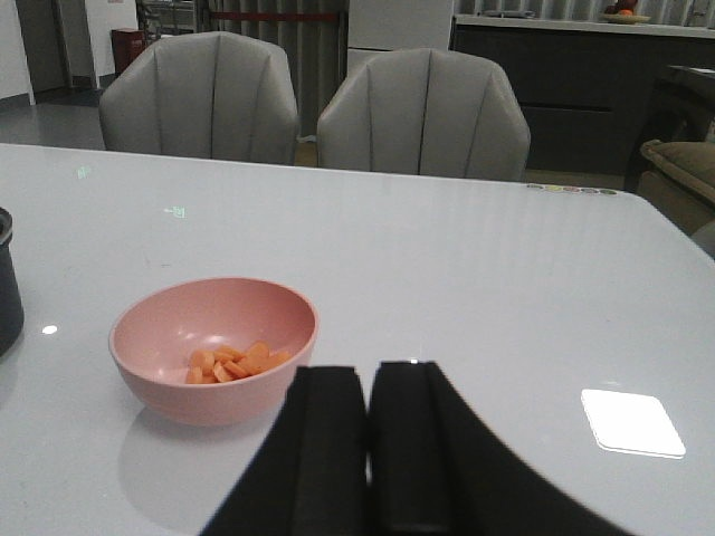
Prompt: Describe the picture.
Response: A pink bowl holding orange pieces sits on a glossy white table, with dark gripper fingers in front and two grey chairs behind.

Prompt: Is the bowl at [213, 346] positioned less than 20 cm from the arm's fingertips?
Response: nope

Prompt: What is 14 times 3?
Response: It's 42.

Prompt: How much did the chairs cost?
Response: I can't tell the chairs' price from a photo.

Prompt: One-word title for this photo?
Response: Tabletop

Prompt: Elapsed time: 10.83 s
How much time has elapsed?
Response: 10.83 seconds have elapsed.

